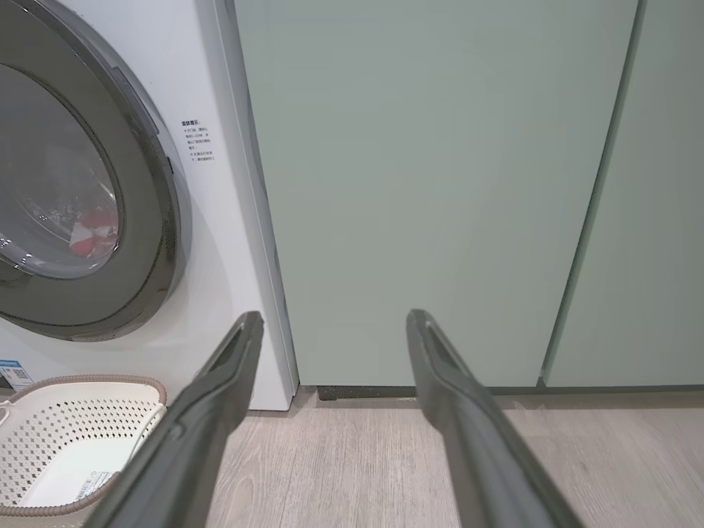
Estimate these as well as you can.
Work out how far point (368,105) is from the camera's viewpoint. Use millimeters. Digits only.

436

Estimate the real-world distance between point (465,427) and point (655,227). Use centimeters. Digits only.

57.0

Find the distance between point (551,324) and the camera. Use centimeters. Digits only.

56.9

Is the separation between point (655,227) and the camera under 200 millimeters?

no

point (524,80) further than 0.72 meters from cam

no

